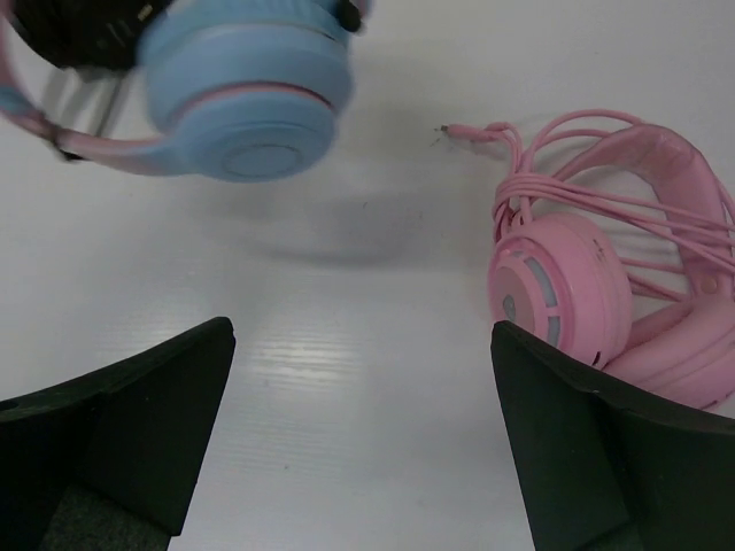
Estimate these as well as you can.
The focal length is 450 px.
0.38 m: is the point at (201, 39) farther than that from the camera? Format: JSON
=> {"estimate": false}
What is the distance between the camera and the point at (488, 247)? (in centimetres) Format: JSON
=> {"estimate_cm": 35.6}
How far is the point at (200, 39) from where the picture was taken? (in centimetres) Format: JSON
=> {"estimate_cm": 16.1}
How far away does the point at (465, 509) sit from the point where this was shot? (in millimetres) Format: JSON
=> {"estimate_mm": 314}
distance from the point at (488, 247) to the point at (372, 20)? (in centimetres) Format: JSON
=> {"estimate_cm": 23.8}
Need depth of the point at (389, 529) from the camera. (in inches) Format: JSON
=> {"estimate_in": 12.4}
